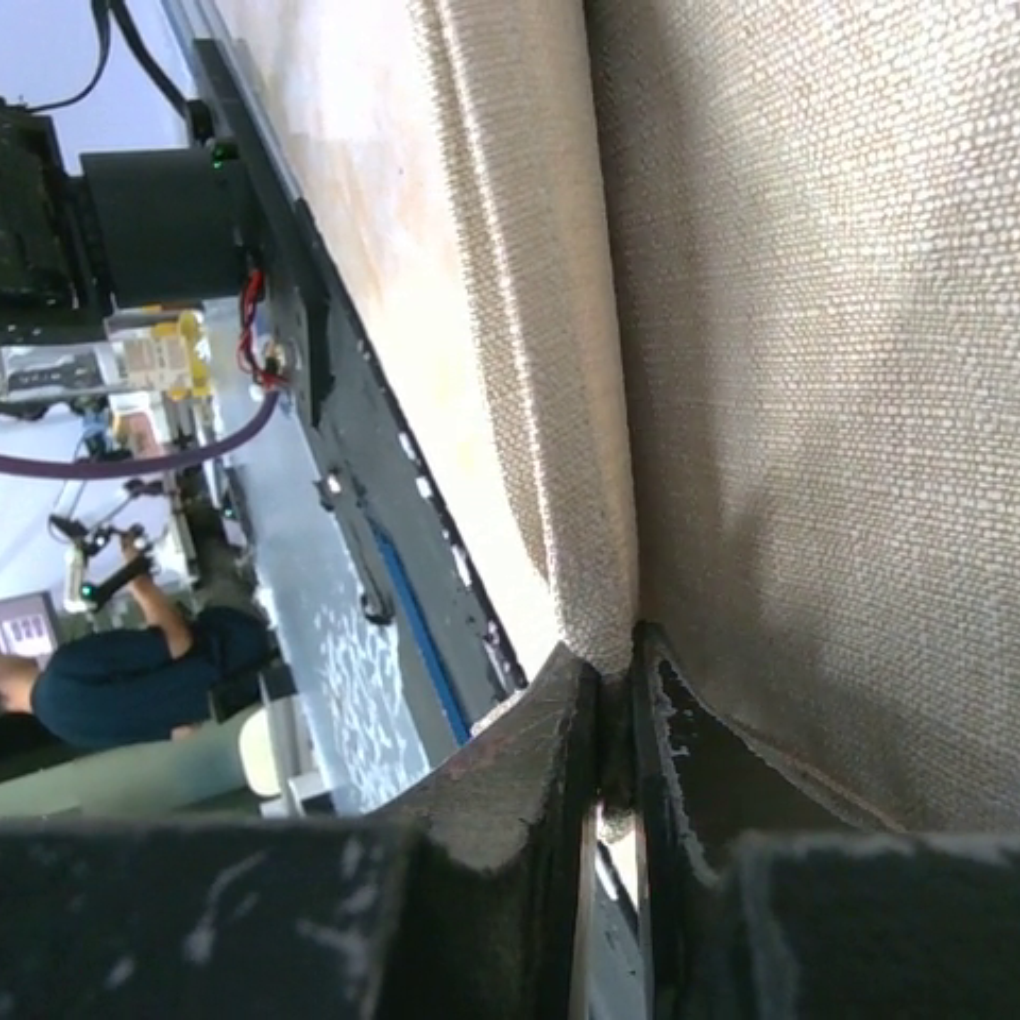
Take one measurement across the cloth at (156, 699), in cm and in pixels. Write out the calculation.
Actual size ≈ 33.1 cm
Opposite edges: (141, 630), (165, 738)
Apparent size = √((165 − 141)² + (738 − 630)²) = 111 px
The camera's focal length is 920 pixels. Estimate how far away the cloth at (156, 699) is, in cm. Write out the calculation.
Depth = focal length × actual size / apparent size = 920 × 33.1 / 111 = 274.3 cm
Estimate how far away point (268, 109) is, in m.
0.360
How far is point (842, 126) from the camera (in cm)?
9.6
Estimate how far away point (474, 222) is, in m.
0.129
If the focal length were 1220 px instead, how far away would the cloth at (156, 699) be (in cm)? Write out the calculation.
Depth = focal length × actual size / apparent size = 1220 × 33.1 / 111 = 363.8 cm
